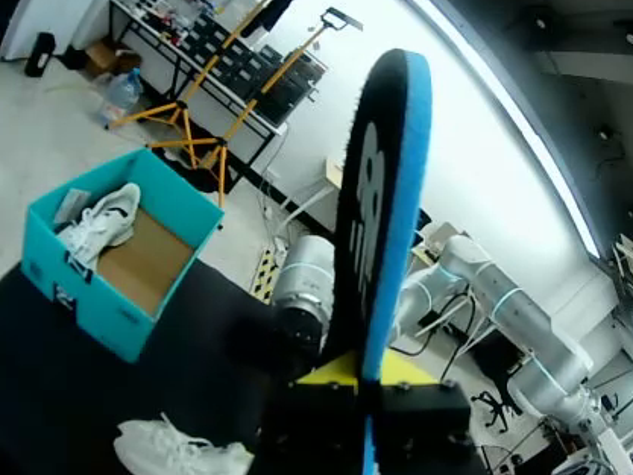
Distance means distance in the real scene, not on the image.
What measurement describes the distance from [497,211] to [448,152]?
1.087 meters

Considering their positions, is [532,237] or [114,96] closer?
[114,96]

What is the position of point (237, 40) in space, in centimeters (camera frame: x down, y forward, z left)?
(-173.6, 240.4, 76.7)

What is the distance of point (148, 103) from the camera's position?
2.951 meters

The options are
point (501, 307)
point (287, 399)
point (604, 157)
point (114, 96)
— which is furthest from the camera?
point (604, 157)

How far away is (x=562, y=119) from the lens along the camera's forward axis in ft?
8.940

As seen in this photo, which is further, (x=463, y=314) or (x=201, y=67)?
(x=463, y=314)

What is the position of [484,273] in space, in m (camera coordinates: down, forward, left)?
(0.087, 0.675, -0.393)

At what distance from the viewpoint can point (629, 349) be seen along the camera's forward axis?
3.887 metres

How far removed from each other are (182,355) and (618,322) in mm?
7357

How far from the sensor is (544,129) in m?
2.593

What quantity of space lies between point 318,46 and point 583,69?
7.664ft

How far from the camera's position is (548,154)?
2.716m

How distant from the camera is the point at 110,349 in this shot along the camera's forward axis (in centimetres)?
45.6

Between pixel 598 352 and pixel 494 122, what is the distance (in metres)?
5.598

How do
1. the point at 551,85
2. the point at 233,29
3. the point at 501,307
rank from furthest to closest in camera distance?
1. the point at 551,85
2. the point at 233,29
3. the point at 501,307

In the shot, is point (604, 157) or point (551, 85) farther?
point (604, 157)

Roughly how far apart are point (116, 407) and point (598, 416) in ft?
3.836

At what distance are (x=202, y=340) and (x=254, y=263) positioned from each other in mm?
1824

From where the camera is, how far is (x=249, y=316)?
81.2cm

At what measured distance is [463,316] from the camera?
4.200 m

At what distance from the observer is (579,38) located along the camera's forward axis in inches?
66.63

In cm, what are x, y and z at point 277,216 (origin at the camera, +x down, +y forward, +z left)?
(-22.2, 335.0, 41.7)
